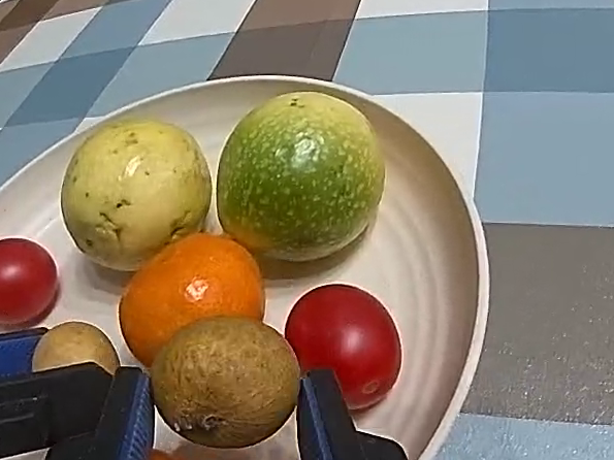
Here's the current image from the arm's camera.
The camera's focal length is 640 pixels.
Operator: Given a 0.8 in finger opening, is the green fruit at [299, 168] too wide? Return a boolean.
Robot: True
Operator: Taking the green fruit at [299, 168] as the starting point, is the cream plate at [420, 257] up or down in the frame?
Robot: down
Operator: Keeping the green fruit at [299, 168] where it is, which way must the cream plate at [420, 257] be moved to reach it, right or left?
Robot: left
